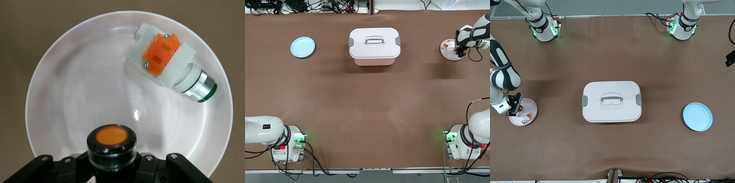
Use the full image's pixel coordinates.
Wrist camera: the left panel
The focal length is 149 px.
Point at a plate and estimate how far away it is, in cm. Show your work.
Pixel: (76, 84)
Edge pixels: (31, 78), (232, 100)
Size in the image = √((232 - 31)² + (100 - 78)²) = 202 px
True size ≈ 17.7 cm
Distance from the camera = focal length · true size / size in the image = 149 · 17.7 / 202 = 13.1 cm
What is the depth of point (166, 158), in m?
0.102
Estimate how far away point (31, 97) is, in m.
0.130
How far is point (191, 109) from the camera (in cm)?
14.8
